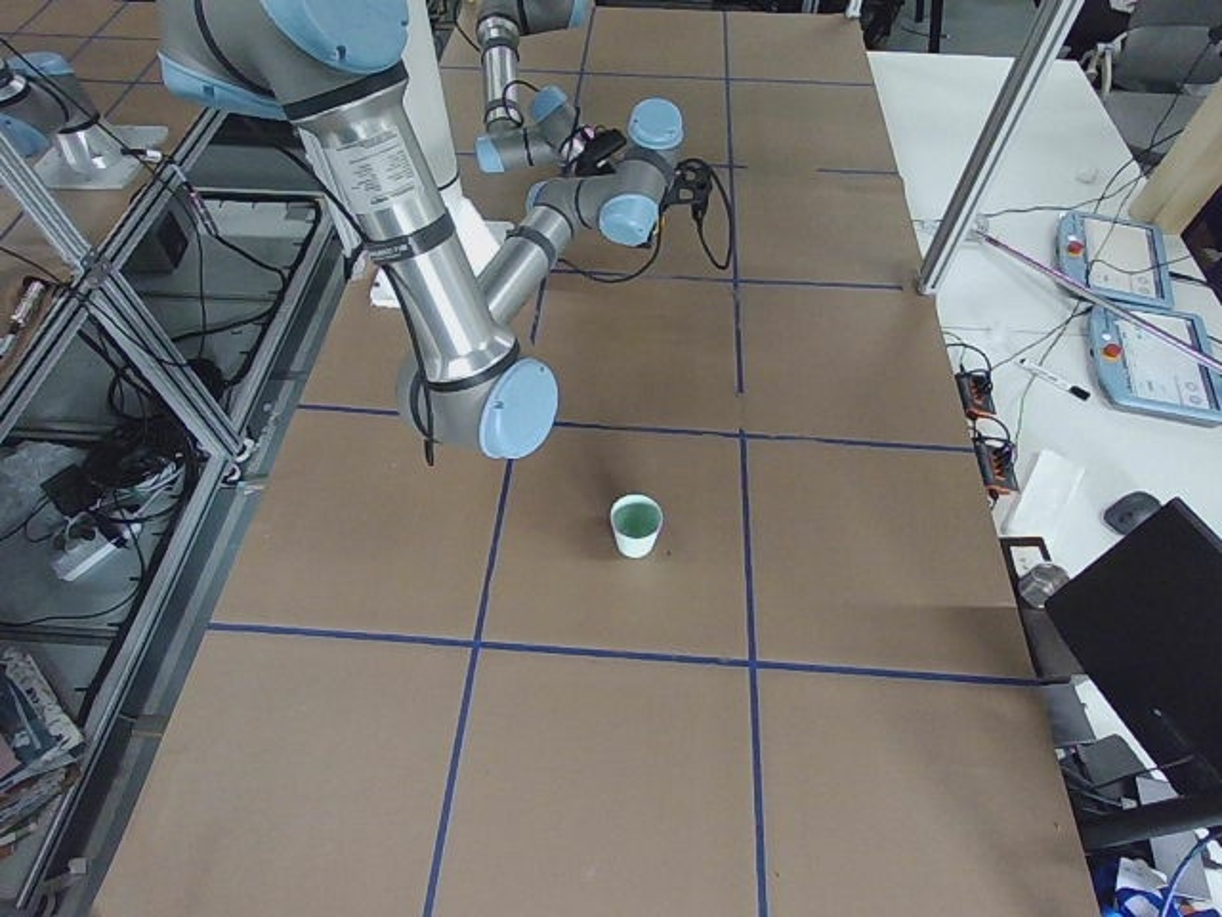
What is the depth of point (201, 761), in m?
0.933
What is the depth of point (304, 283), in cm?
253.4
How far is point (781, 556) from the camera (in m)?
1.105
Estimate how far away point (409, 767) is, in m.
0.931
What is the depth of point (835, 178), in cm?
166.7
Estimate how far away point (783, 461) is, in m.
1.206
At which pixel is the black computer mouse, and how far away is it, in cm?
(1131, 509), 122.2 cm
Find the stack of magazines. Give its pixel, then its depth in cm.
(41, 744), 152.3 cm
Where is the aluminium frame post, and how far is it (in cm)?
(1051, 33), 101.6 cm
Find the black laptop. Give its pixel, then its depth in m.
(1144, 625), 0.830 m
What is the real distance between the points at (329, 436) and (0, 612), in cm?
128.0
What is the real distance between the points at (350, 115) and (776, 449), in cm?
85.1
